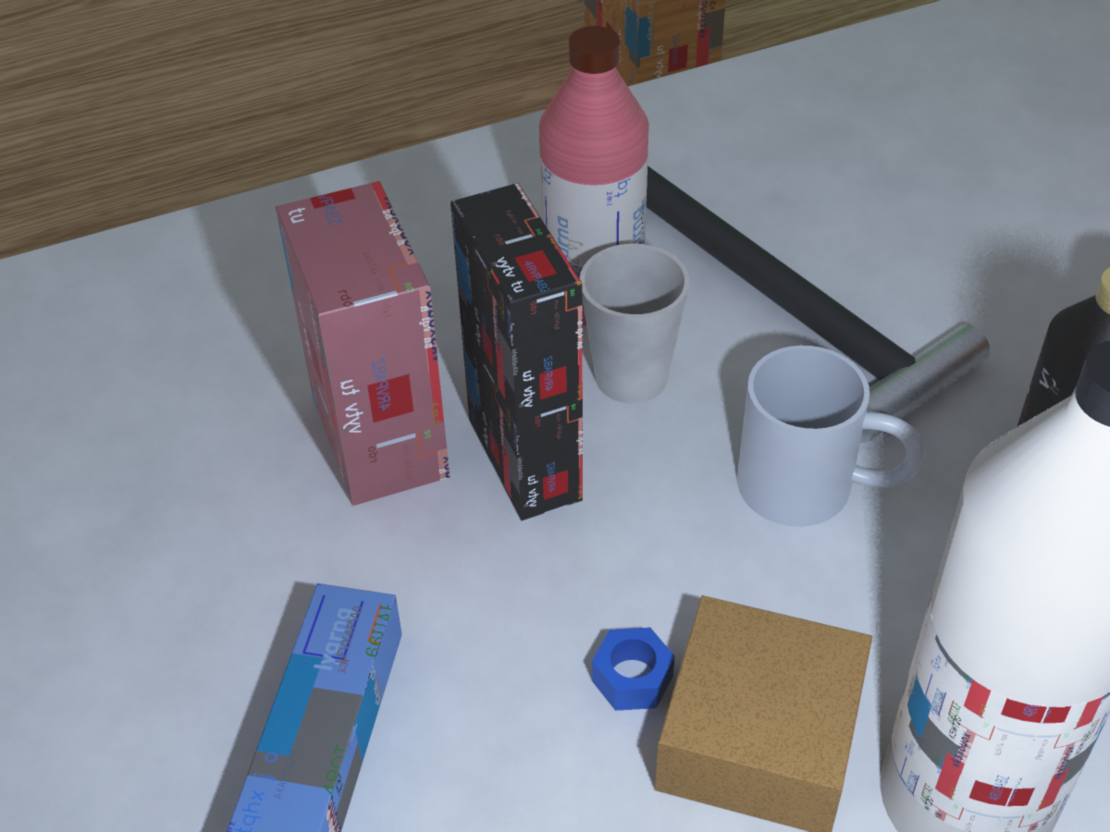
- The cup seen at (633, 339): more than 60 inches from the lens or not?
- No
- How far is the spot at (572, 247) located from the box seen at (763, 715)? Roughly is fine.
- 14 inches
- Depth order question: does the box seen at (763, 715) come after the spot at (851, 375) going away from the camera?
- No
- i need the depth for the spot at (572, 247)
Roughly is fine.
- 38 inches
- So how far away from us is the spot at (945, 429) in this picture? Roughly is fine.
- 37 inches
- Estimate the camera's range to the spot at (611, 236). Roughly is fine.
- 37 inches
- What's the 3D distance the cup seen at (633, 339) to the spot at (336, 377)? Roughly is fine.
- 7 inches
